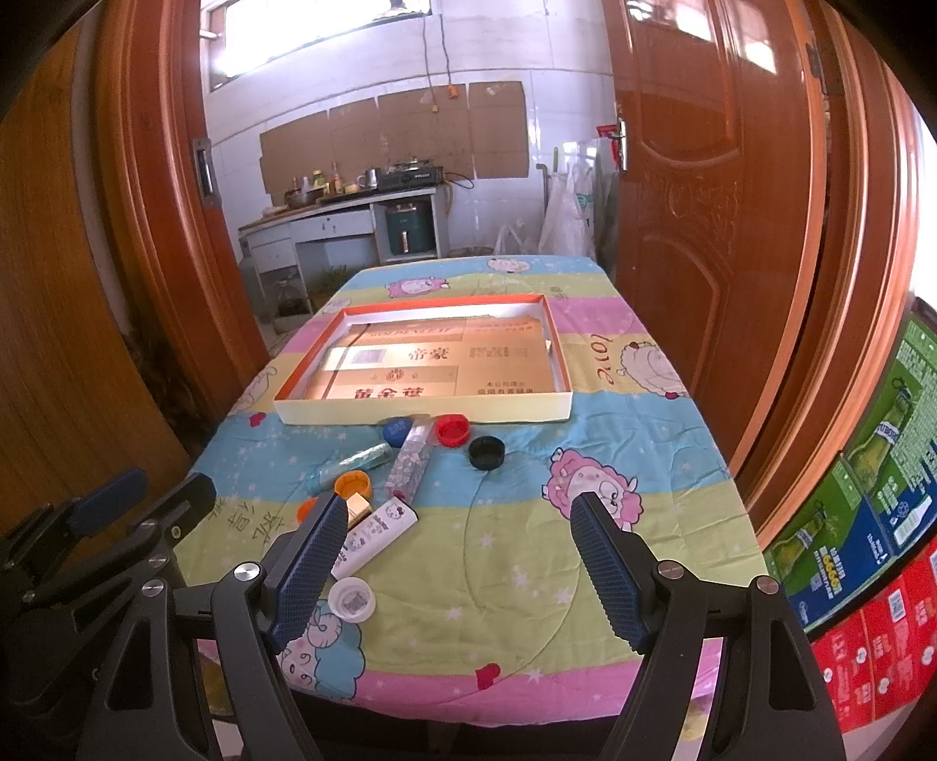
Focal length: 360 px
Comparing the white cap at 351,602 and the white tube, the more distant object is the white tube.
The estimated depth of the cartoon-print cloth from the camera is 22.2 cm.
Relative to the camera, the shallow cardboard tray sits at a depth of 33.0 cm.
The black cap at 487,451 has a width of 3.2 cm.
